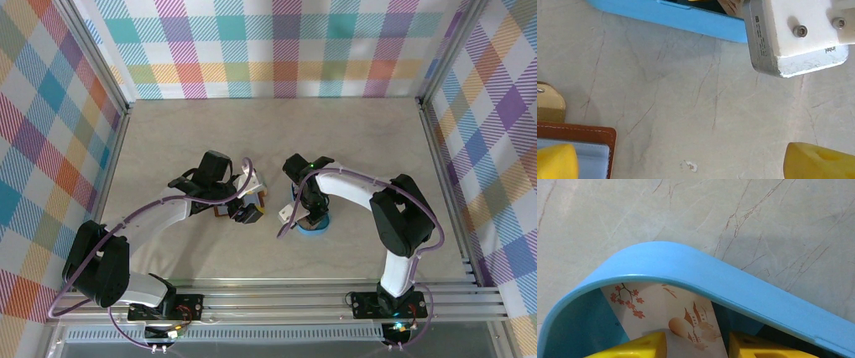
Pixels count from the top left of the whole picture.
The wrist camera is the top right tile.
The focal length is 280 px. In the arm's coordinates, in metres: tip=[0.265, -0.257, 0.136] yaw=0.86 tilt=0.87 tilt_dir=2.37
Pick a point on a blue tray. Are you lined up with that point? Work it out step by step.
Blue tray: pixel (668, 15)
Spot straight below the gripper: (667, 167)
Offset right in the picture ≈ -0.001 m
Offset up in the picture ≈ 0.107 m
Picture right, in the arm's axes = (cos(yaw), sin(yaw)) = (cos(0.86), sin(0.86)) = (0.652, 0.758)
Picture up, in the arm's axes = (-sin(yaw), cos(yaw)) = (-0.758, 0.652)
Move = offset right · picture right + offset up · picture up = -0.001 · (0.652, 0.758) + 0.107 · (-0.758, 0.652) = (-0.082, 0.069) m
New position = tip + move = (0.265, -0.257) + (-0.082, 0.069) = (0.183, -0.188) m
Length of the move = √((-0.082)² + 0.069²) = 0.107 m
Lined up (within 0.02 m)? 0.107 ≥ 0.02, so no
